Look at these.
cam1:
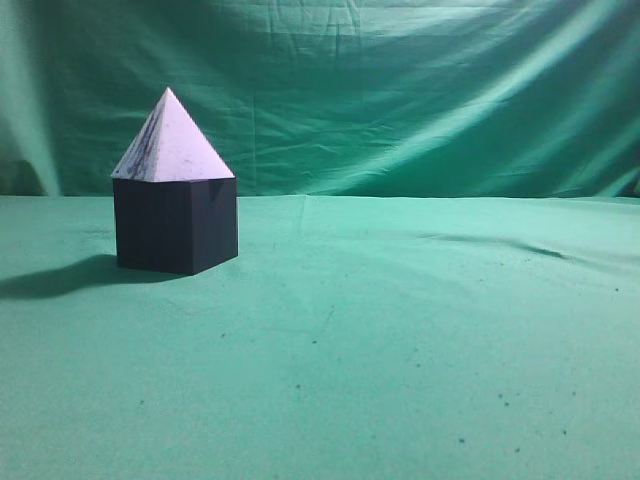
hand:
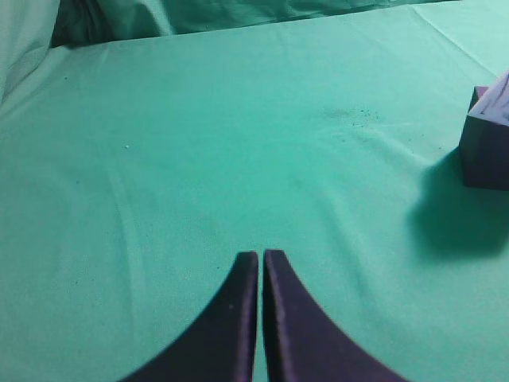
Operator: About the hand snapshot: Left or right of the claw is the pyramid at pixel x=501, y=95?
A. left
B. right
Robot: B
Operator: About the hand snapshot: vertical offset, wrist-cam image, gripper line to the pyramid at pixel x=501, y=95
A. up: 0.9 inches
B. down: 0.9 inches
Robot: A
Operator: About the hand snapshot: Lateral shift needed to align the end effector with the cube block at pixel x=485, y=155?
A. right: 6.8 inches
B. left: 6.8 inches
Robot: A
